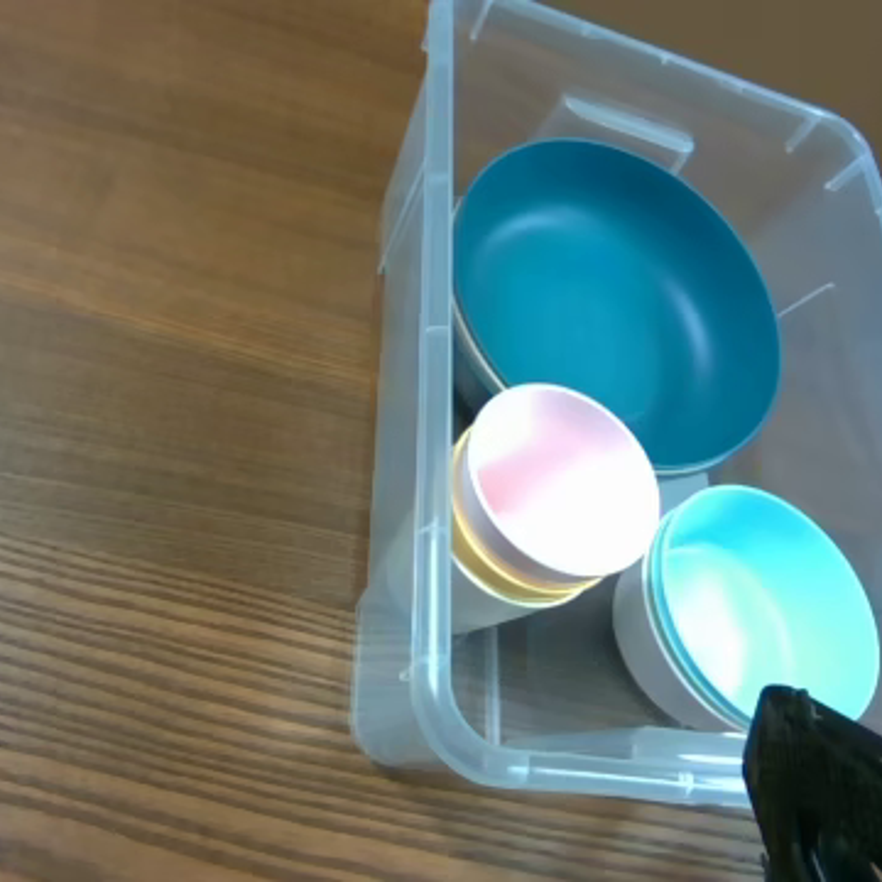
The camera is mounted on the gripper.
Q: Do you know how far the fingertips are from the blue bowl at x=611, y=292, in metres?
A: 0.433 m.
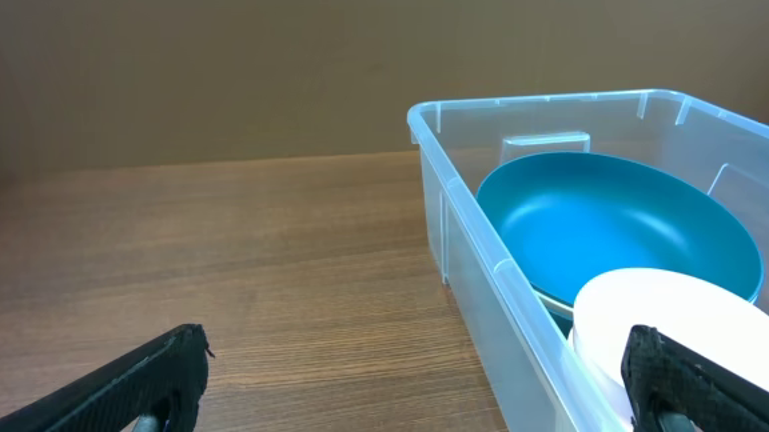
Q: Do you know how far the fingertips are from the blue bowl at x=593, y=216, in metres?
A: 0.343 m.
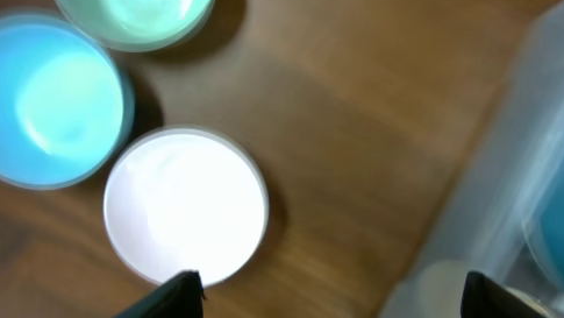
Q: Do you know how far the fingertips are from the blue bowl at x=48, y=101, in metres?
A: 0.323 m.
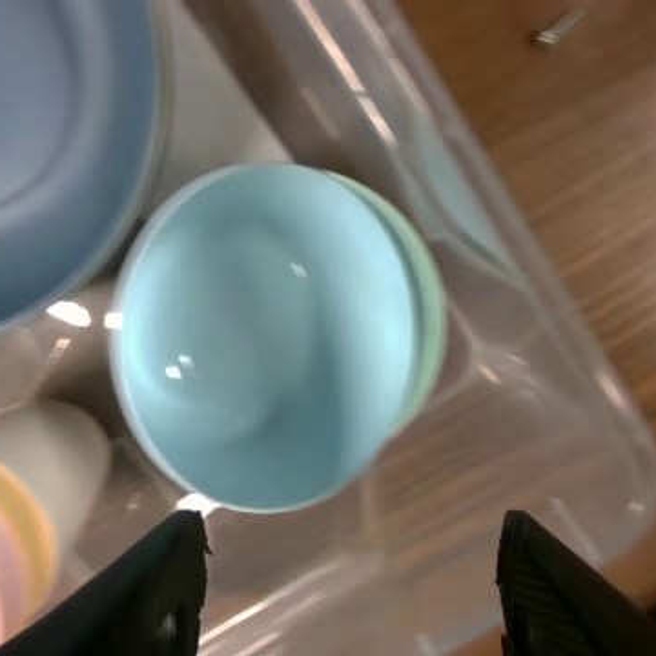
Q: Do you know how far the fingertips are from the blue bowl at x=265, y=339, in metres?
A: 0.146 m.
